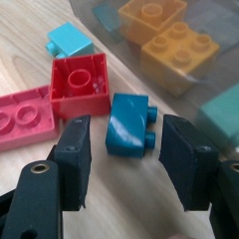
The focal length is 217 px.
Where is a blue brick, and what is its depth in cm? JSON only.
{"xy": [128, 124], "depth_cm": 11.0}
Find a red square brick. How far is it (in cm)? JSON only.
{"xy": [79, 90], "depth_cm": 11.9}
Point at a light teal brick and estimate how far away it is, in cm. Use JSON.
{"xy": [70, 41], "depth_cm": 14.7}
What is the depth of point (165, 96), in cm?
13.2
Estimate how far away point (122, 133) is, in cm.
10.8
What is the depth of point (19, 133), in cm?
12.2
